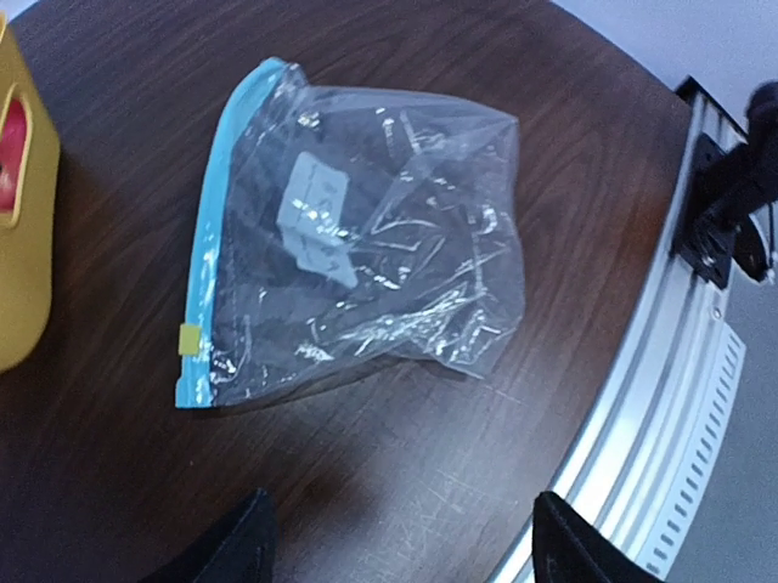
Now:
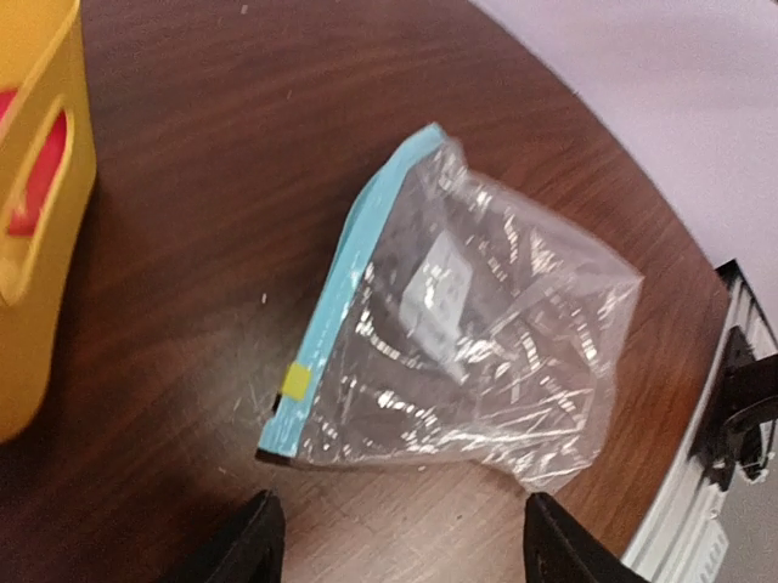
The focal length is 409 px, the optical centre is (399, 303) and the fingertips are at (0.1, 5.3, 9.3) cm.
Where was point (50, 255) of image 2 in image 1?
[33, 210]
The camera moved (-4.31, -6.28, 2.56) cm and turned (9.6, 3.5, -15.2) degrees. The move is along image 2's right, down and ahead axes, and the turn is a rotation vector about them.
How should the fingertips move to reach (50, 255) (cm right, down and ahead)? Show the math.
In image 1: (33, 210)
Lens distortion: too large to triangulate
Depth by eye: about 13.0 cm
Right of the camera: about -14.9 cm
Down from the camera: about -2.1 cm
From the fingertips = (right, down, depth) - fingertips = (-14.9, -2.1, 13.0) - (0.1, 5.3, 9.3) = (-15.0, -7.4, 3.7) cm
Between the fingers? no
